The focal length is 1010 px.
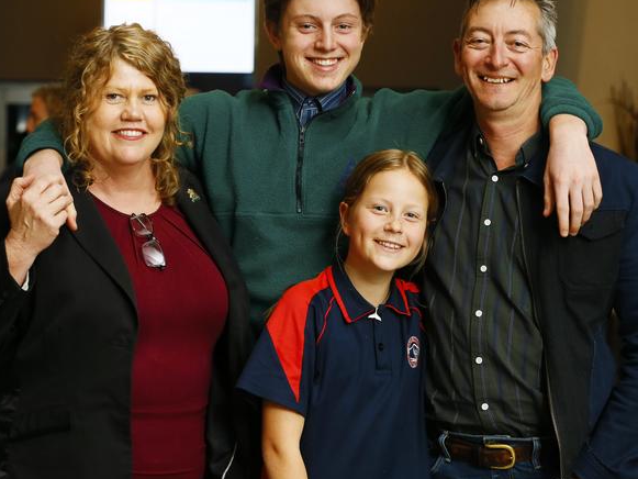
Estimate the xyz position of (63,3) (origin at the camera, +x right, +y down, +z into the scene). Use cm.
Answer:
(-194, -178, 769)

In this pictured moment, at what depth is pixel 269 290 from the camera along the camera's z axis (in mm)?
2360

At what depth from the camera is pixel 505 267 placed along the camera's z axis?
7.17 feet

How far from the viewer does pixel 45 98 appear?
5.04 meters

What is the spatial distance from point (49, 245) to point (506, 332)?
971mm

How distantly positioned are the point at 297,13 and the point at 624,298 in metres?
0.99

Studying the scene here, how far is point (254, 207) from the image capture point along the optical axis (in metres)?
2.39

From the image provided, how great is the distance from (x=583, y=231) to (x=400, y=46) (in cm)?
576

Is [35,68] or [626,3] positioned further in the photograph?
[35,68]

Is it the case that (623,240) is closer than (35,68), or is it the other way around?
(623,240)

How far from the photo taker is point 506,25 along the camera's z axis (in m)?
2.19

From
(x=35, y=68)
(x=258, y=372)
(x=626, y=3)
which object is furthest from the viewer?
(x=35, y=68)

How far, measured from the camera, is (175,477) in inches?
86.3

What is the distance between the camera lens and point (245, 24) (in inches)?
208

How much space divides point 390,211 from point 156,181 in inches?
21.5

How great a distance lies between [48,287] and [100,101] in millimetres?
417

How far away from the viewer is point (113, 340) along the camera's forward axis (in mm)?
2061

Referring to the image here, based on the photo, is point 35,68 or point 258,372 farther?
point 35,68

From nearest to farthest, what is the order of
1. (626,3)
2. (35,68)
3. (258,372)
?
(258,372)
(626,3)
(35,68)

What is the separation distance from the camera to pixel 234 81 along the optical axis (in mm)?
5267

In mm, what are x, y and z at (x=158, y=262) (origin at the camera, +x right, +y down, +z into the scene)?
(-344, 48, 2174)

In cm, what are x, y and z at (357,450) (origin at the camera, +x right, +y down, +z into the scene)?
(8, 44, 213)

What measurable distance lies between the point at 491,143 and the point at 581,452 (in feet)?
2.30
